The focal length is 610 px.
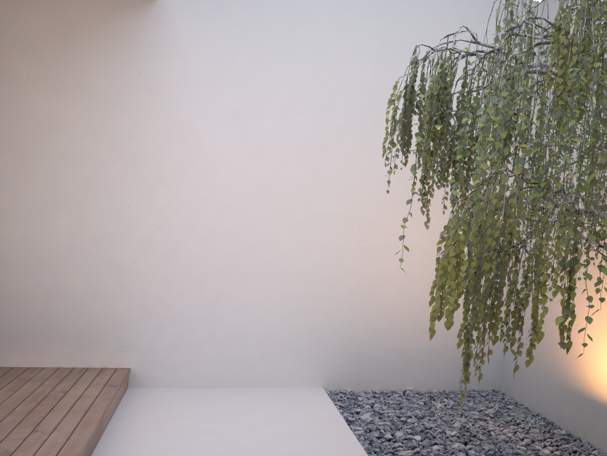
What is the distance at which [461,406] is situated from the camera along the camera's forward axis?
2.01 m

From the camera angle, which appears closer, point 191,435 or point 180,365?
point 191,435

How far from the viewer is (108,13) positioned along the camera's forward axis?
14.6 ft

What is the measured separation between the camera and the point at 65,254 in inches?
175

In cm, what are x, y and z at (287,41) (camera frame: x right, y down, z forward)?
(-11, -131, 461)

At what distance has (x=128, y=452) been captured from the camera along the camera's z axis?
3221 mm

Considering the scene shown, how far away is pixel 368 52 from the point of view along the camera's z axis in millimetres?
4682

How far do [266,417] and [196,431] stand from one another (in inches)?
17.8

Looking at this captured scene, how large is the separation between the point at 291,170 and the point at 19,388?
211 cm

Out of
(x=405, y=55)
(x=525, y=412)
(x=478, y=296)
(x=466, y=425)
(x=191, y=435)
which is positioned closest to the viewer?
(x=478, y=296)

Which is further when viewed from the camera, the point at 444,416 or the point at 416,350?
the point at 416,350

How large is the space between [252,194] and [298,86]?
2.77 feet

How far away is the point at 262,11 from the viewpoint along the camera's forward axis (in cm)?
458

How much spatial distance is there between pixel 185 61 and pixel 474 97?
2.52 m

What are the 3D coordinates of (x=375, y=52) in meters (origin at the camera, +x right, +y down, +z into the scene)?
(0.52, -1.31, 4.69)

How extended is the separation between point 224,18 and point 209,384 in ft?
8.30

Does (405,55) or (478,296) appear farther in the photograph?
(405,55)

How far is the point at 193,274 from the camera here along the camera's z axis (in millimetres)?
4532

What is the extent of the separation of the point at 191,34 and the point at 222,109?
0.52 m

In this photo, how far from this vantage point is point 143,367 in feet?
14.7

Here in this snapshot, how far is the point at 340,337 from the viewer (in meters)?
4.66

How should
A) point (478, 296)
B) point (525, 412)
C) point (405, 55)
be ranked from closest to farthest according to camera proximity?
point (478, 296) < point (525, 412) < point (405, 55)

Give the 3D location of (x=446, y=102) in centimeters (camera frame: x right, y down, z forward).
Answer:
(57, -52, 249)
